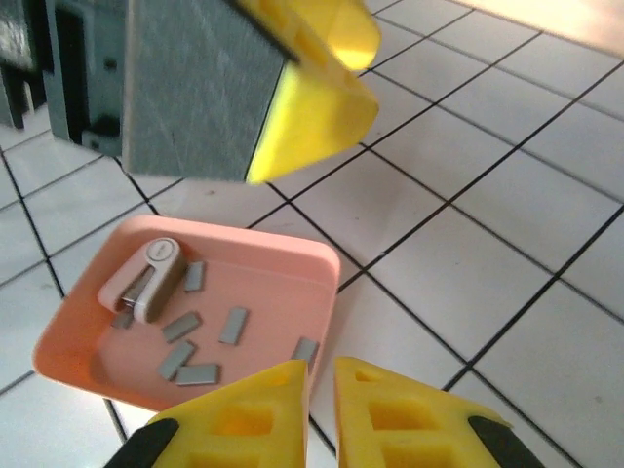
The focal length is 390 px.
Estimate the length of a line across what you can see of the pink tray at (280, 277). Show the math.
Real size ≈ 18.2 cm
Opposite edges: (66, 297), (324, 340)
Size in pixels = √((324 - 66)² + (340 - 297)²) = 262 px
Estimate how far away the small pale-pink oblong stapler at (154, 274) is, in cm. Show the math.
Real size ≈ 6.7 cm
Opposite edges: (118, 313), (180, 248)
Size in pixels = √((180 - 118)² + (313 - 248)²) = 90 px
Depth = focal length · real size / size in pixels = 390 · 6.7 / 90 = 29.0 cm
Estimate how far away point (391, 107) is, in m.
0.418
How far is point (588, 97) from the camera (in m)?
0.394
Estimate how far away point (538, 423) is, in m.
0.228
